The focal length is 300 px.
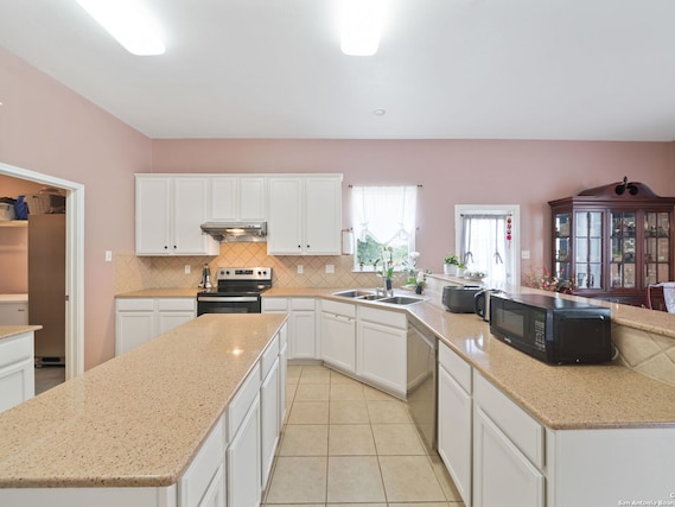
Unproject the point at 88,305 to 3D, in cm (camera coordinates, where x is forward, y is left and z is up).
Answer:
(307, 249, -52)

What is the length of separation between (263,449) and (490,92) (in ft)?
11.0

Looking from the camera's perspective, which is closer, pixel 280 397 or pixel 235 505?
pixel 235 505

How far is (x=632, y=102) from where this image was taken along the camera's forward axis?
3.06 m

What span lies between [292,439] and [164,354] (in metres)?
1.25

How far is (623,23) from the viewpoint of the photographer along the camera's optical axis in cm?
202

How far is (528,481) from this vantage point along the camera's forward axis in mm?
997

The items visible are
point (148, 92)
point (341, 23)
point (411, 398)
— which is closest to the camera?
point (341, 23)

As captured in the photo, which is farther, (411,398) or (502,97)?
(502,97)

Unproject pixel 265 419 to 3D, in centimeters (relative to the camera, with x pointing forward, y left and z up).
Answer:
(156, 37, -85)

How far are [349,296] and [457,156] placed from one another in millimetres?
2374

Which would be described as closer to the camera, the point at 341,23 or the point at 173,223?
the point at 341,23

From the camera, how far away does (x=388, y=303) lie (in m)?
3.04

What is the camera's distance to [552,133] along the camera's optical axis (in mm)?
3832

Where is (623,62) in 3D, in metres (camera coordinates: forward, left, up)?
(2.42, -2.30, 1.54)

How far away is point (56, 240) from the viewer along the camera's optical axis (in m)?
3.25

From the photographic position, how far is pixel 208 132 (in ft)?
12.7

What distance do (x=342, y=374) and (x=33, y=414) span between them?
8.84 feet

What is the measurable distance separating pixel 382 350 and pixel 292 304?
3.94 ft

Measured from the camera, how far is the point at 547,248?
13.3ft

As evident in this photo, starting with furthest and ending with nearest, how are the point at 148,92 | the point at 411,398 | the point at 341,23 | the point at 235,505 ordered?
the point at 148,92, the point at 411,398, the point at 341,23, the point at 235,505

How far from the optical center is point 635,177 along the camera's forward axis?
4084 millimetres

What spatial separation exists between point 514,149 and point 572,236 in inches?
53.1
